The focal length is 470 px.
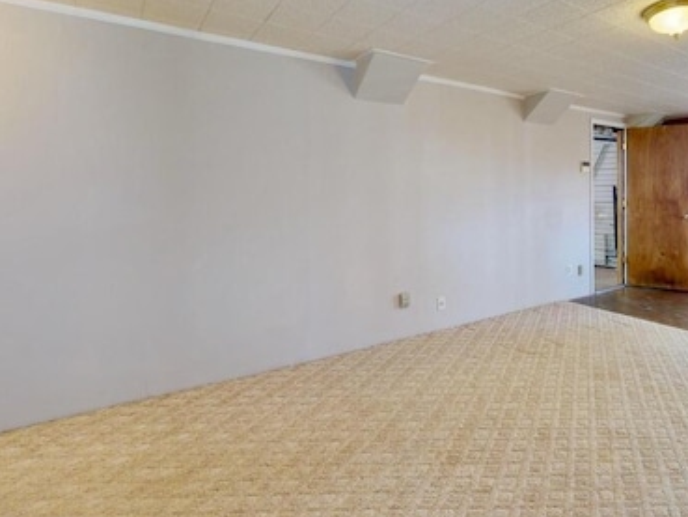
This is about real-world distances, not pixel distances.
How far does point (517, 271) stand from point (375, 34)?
3047 mm

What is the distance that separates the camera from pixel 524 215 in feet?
16.4

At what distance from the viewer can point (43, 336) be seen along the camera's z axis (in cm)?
301

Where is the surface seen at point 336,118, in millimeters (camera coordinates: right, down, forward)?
(-32, -1135, 3763)

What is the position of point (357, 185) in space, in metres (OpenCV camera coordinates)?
(0.14, -0.62, 3.91)

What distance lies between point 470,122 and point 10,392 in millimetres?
4047

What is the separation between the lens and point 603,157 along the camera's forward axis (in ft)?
26.5

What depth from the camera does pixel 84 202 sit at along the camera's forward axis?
3.05 metres

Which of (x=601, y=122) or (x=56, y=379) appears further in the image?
(x=601, y=122)

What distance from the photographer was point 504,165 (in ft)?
15.7

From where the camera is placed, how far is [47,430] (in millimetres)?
2953

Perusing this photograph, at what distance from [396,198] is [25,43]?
2.65 m

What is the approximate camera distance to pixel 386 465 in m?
2.32

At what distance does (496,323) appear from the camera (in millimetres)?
4577

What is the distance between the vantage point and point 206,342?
3454 mm

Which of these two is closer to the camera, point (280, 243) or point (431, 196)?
point (280, 243)

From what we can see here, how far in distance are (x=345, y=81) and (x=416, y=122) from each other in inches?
30.7

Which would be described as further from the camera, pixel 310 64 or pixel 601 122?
pixel 601 122

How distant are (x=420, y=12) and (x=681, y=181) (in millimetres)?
5061

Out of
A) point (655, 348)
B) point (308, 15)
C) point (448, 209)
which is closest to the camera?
point (308, 15)

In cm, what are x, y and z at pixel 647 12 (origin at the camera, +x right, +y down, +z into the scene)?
(178, -144, 241)

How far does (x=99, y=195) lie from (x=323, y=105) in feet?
5.44

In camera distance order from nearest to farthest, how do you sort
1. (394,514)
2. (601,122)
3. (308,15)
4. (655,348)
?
(394,514) → (308,15) → (655,348) → (601,122)
